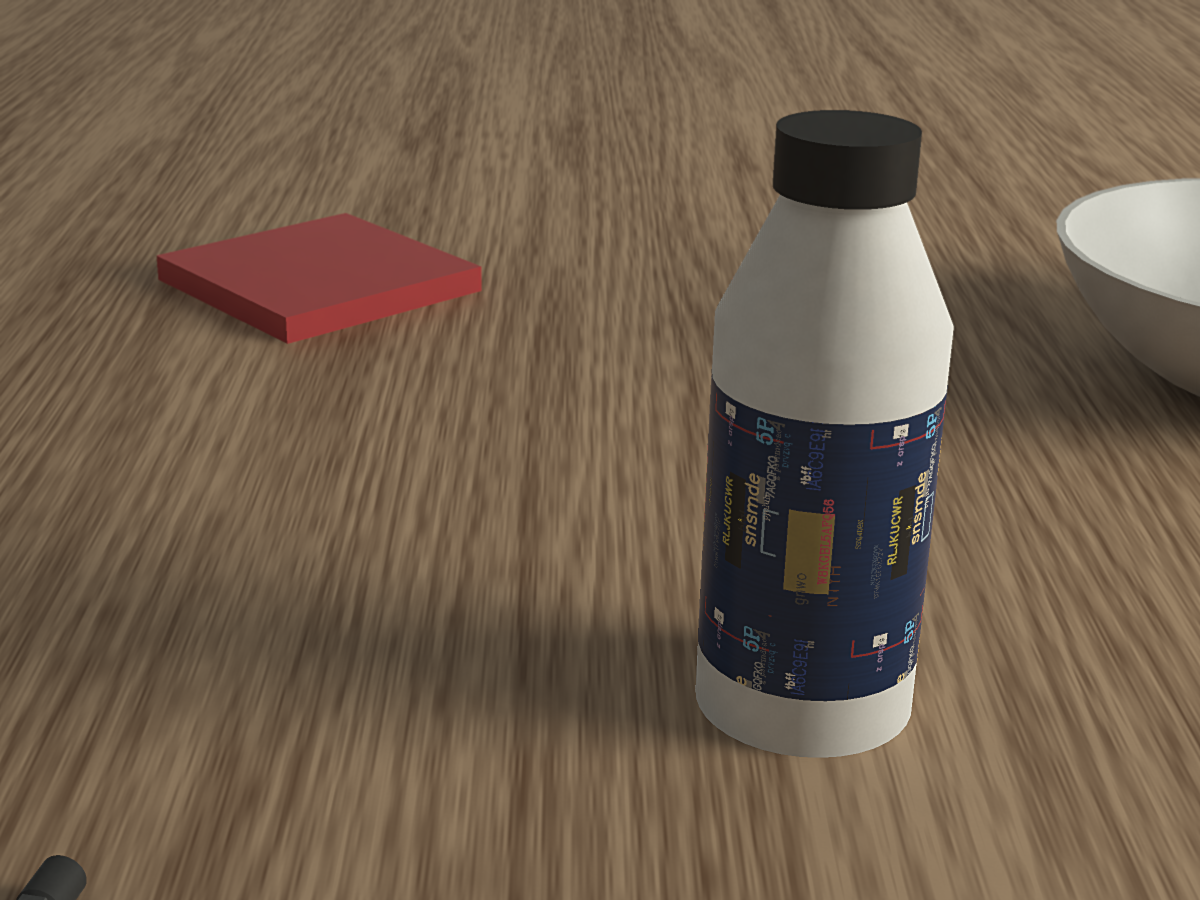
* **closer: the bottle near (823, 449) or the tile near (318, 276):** bottle
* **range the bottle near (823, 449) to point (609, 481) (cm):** 16.7
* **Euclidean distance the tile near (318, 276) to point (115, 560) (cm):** 20.8
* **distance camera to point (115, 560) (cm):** 48.4
